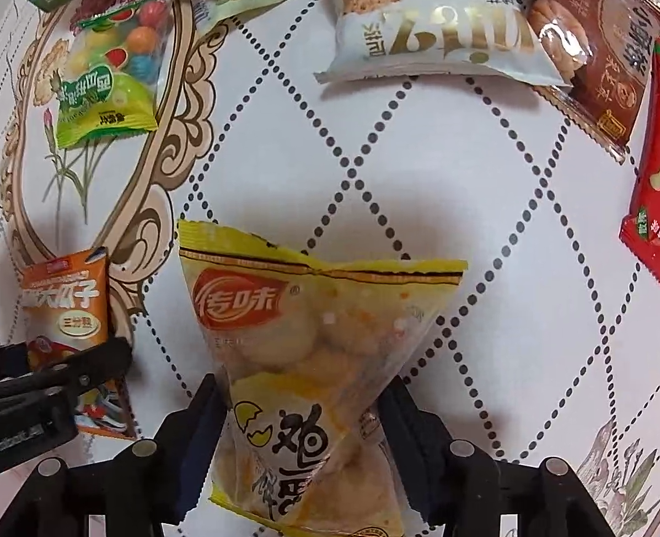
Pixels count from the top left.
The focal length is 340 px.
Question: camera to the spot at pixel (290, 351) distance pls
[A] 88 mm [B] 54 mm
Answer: A

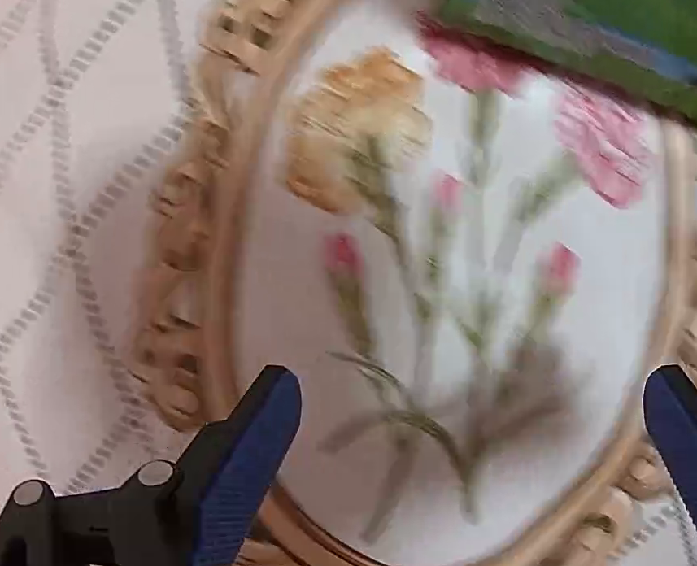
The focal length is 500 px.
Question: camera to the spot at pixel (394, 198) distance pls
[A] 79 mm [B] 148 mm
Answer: B

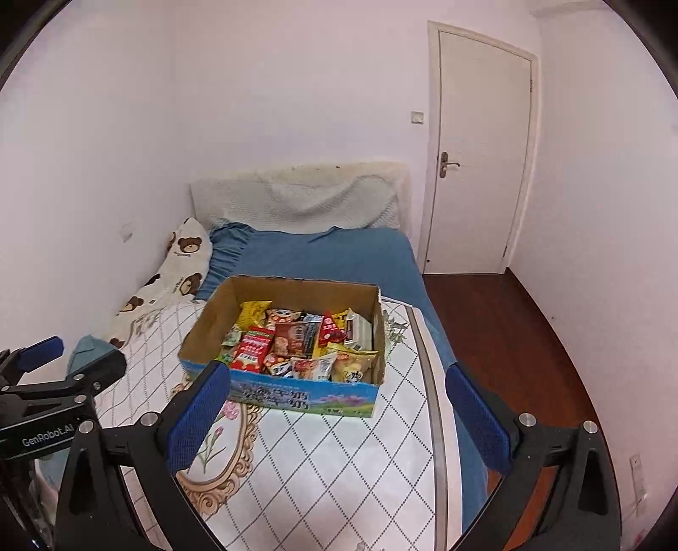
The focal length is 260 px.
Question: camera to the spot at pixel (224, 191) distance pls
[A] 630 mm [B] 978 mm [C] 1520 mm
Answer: C

